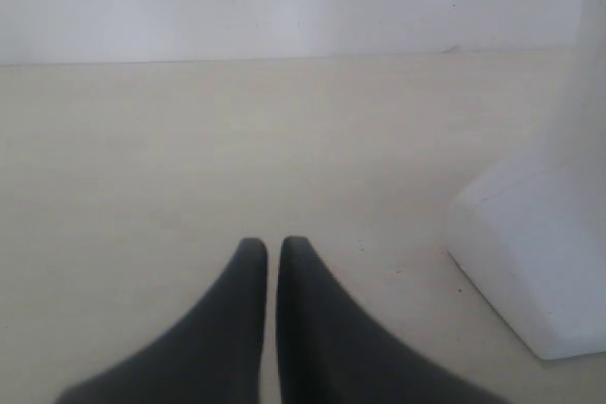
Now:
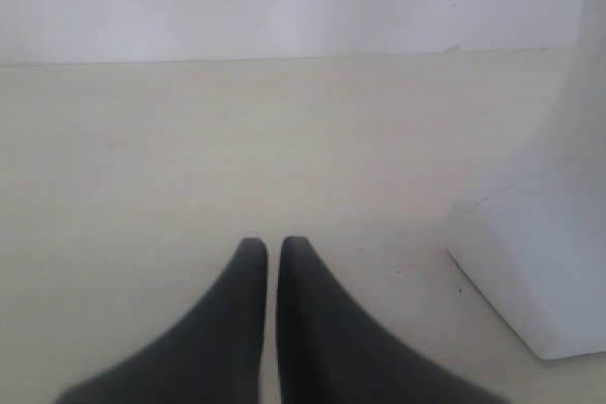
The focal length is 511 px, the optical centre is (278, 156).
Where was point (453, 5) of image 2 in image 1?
[453, 4]
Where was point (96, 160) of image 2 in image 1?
[96, 161]
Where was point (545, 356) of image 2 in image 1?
[545, 356]
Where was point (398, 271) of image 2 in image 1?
[398, 271]
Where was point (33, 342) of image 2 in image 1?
[33, 342]
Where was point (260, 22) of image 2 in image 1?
[260, 22]
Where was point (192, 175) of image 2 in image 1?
[192, 175]
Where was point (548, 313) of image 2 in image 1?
[548, 314]
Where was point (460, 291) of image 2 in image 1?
[460, 291]
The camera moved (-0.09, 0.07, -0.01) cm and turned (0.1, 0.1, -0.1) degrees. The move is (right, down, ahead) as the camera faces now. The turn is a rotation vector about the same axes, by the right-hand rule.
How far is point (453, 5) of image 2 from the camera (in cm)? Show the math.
Same point in image 1: (453, 4)
Lens distortion: small
With the camera's turn undone = (453, 4) rotated by (-0.1, -0.1, 0.1) degrees = (452, 5)
Parallax in x = 452 - 453 = -1 px, too small to triangulate
Depth ≈ 66.0 cm
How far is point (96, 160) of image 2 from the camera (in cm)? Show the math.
Same point in image 1: (96, 161)
Lens distortion: small
With the camera's turn undone = (96, 161) rotated by (-0.1, -0.1, 0.1) degrees = (95, 162)
Parallax in y = 162 - 160 = 2 px, too small to triangulate
Depth ≈ 44.2 cm
